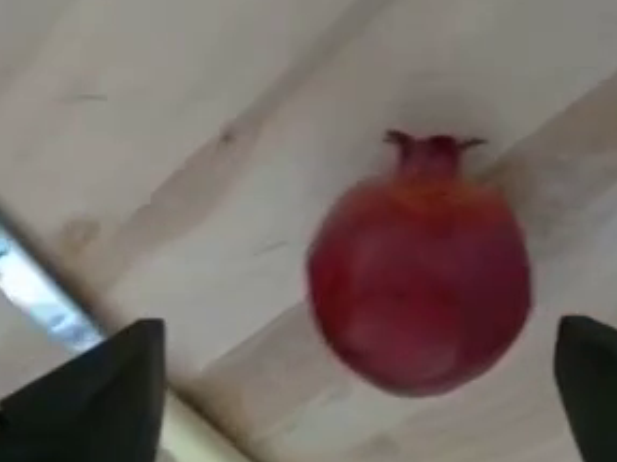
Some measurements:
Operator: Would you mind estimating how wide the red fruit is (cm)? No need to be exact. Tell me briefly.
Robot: Something like 5cm.
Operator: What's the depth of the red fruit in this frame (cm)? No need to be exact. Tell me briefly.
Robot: That's 14cm.
